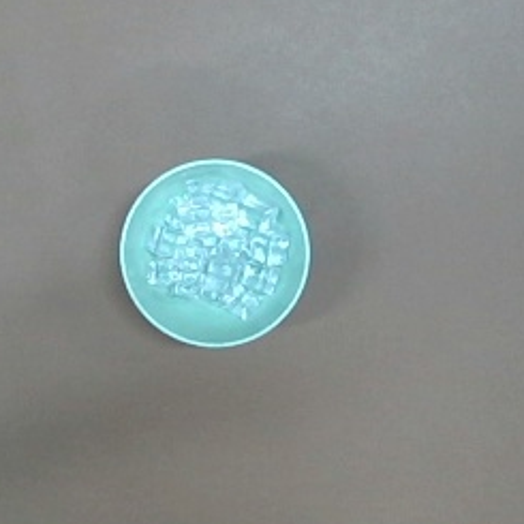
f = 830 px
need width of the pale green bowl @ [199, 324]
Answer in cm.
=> About 13.5 centimetres across.
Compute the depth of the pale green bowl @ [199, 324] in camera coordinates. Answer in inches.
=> I'd say 24.1 inches.
